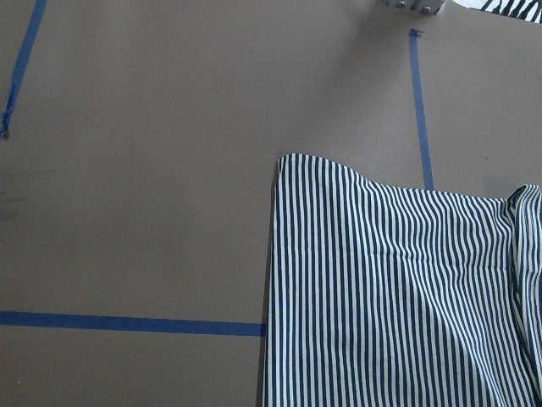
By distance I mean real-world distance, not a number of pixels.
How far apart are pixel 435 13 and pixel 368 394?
439 mm

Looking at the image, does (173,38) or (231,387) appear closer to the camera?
(231,387)

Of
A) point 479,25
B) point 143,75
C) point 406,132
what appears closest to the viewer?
point 143,75

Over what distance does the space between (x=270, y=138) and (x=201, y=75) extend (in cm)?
9.5

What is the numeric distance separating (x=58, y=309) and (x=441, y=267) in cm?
33.0

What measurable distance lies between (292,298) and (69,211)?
0.199m

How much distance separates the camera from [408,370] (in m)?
0.327

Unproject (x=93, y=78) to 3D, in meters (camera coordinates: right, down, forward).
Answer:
(-0.167, -0.120, 0.370)

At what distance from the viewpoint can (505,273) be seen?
14.81 inches

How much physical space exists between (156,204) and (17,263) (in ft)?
0.373

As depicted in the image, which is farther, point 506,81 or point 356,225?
point 506,81

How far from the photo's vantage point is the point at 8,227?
31.3 centimetres

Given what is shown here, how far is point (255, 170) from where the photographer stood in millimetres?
370

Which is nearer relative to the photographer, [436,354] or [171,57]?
[436,354]

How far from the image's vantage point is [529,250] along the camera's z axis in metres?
0.387

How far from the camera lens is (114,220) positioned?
1.082ft

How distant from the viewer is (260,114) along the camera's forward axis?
39.0cm

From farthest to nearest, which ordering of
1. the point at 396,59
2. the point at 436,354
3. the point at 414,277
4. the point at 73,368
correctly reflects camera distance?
the point at 396,59
the point at 414,277
the point at 436,354
the point at 73,368

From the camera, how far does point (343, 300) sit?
0.339 metres

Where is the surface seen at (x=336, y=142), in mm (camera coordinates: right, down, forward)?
(66, -64, 396)

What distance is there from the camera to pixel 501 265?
378mm

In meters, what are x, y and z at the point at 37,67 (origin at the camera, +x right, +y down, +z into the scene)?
(-0.217, -0.128, 0.364)

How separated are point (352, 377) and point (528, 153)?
1.042 feet
